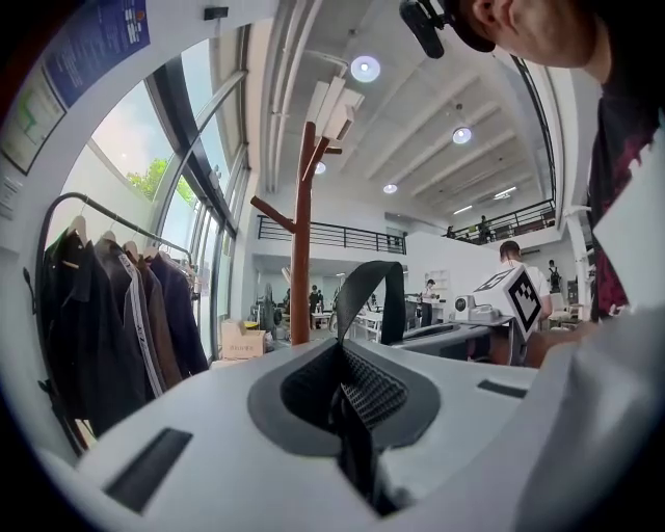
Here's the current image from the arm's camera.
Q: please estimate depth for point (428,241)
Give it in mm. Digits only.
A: 5605
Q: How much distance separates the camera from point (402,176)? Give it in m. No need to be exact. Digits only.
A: 5.50
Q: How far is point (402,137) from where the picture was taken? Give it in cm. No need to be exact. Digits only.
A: 384
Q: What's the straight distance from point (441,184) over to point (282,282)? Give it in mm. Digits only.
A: 7636
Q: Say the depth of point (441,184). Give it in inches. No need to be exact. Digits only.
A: 222
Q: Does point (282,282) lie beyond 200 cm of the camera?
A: Yes.
